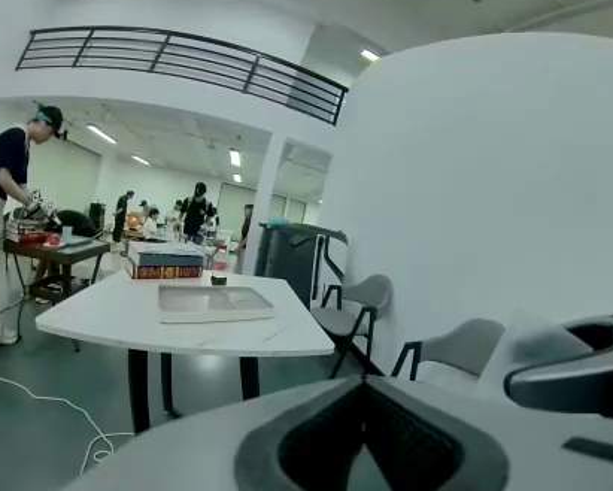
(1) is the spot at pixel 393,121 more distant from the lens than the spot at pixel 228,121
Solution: no
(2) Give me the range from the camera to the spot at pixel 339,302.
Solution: 1.76 m
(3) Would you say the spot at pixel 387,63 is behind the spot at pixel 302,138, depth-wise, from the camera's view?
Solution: no
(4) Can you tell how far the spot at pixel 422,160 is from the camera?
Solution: 1.46 m
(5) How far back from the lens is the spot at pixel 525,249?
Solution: 0.70 m
